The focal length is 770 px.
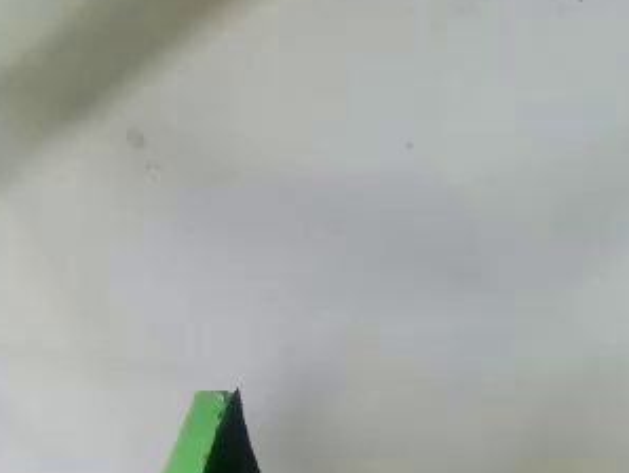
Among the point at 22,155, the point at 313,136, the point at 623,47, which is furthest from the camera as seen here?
the point at 22,155

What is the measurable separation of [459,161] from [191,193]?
9.2 centimetres

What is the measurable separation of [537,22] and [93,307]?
182mm

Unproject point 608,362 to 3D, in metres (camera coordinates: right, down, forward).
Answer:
(0.088, 0.039, 0.219)

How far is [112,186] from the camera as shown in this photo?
27.1 cm

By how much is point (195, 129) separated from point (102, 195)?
0.142 ft

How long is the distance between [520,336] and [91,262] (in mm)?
152

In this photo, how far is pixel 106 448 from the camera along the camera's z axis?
0.27 metres

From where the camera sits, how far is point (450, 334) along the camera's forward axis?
234 millimetres

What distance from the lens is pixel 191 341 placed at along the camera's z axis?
0.26 metres

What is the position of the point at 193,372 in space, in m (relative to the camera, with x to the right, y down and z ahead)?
(-0.042, 0.046, 0.260)

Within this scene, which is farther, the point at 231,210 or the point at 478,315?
the point at 231,210

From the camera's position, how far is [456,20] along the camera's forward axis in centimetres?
23.6

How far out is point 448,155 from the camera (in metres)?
0.23

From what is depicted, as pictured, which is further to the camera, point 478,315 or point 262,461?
point 262,461

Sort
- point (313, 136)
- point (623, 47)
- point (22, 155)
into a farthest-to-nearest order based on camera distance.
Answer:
point (22, 155) > point (313, 136) > point (623, 47)

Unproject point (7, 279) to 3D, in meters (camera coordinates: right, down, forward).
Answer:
(-0.121, 0.018, 0.285)

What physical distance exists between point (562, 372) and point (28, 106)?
21.8cm

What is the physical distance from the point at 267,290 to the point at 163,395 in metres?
0.06

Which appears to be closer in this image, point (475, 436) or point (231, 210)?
point (475, 436)

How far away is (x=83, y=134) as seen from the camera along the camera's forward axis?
0.28 m

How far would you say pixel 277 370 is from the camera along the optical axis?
250 mm

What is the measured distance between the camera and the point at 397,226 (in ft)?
0.79
